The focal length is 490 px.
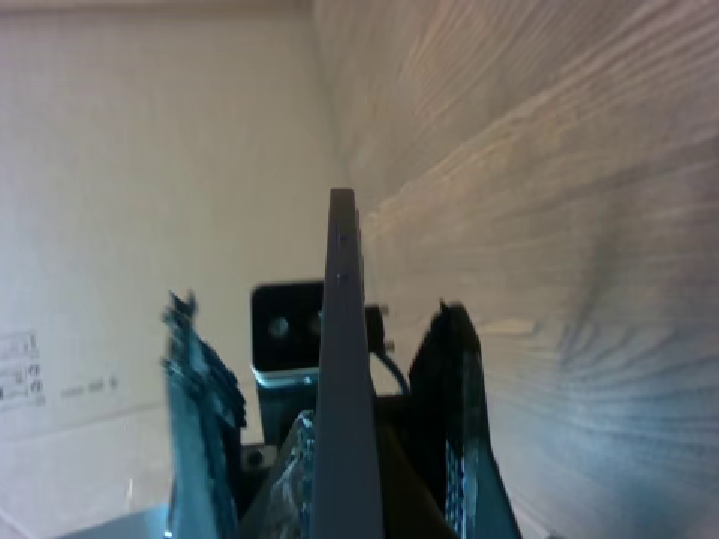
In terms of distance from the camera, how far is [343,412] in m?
0.077

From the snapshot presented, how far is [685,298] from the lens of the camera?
0.253m

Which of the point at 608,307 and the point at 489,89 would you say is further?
the point at 489,89

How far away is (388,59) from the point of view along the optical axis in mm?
561

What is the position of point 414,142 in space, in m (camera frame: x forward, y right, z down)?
(0.543, 0.061, -0.141)

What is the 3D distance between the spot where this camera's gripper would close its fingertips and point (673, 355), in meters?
0.246

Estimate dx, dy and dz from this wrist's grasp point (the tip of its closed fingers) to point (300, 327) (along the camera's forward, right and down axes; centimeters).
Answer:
(12.2, -2.6, -0.9)

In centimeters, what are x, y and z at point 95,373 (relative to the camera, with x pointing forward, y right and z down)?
(74.0, -40.4, 15.9)

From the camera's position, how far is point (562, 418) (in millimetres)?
382

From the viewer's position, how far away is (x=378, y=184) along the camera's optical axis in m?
0.698

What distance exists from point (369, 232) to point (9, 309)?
1.840 ft

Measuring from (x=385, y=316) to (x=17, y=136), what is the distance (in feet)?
2.130

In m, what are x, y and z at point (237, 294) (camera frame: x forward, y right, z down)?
(0.795, -0.199, 0.040)

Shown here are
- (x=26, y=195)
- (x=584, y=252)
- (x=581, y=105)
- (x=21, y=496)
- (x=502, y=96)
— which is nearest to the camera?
(x=581, y=105)

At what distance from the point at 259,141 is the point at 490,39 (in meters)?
0.542

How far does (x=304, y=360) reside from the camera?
0.213 meters

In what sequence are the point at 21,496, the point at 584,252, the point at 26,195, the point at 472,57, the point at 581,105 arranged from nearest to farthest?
the point at 581,105, the point at 584,252, the point at 472,57, the point at 21,496, the point at 26,195

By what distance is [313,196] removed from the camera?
840mm

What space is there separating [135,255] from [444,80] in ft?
1.845

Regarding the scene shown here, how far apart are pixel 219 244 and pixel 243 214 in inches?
2.51

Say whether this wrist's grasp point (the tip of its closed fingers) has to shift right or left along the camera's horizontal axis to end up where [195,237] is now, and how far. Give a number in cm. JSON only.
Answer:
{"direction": "left", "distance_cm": 26.7}

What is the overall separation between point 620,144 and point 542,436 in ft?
0.854

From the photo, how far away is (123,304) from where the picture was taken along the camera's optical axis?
759mm

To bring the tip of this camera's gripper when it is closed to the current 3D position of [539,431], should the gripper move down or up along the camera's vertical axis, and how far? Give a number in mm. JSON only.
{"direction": "down", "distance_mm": 106}

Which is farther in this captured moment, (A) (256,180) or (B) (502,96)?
(A) (256,180)

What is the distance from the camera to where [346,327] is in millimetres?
96

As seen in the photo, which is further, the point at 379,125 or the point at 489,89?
the point at 379,125
